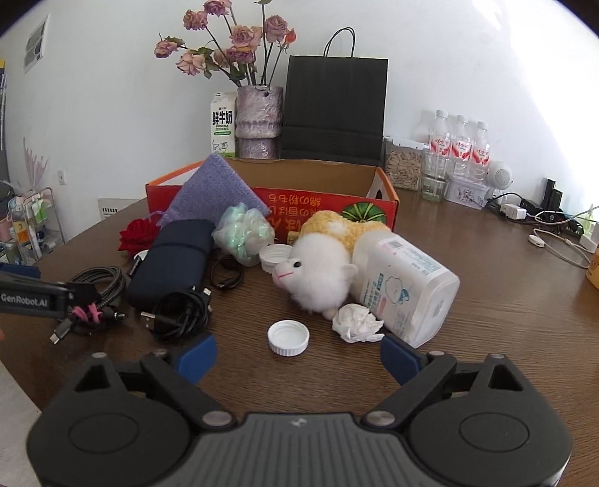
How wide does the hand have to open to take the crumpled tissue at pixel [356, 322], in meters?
0.040 meters
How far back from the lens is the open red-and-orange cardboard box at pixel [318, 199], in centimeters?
30.3 centimeters
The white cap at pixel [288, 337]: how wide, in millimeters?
31 millimeters
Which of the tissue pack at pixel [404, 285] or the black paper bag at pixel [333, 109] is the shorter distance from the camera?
The tissue pack
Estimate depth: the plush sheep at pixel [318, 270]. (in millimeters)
218 millimeters
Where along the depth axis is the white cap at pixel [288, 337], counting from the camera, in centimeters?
20.2 centimeters
